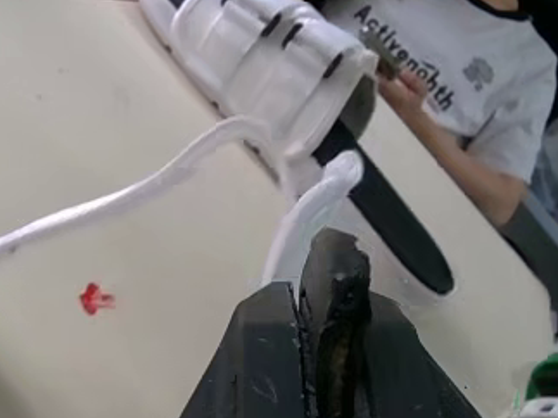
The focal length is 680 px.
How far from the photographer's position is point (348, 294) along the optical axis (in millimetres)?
75

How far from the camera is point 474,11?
1106mm

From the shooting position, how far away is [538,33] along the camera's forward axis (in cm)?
115.5

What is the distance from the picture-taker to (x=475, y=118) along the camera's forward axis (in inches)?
42.98

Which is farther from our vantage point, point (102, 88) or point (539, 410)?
point (102, 88)

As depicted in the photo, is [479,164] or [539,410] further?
[479,164]

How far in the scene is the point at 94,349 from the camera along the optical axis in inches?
7.73

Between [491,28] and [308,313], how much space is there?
1120 mm

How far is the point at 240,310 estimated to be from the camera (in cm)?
8.2

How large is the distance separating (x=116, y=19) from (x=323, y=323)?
0.32m

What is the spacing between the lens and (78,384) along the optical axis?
0.603 ft

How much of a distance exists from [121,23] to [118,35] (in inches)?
0.69

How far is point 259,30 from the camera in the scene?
367 mm

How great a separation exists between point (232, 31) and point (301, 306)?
0.30 metres

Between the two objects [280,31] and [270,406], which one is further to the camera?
[280,31]

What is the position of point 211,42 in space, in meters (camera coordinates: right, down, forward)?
(-0.037, -0.090, 0.373)

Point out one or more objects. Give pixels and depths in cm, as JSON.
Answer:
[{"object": "person", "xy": [451, 28], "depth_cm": 109.0}]

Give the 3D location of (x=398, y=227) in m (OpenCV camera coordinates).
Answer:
(0.067, 0.011, 0.388)
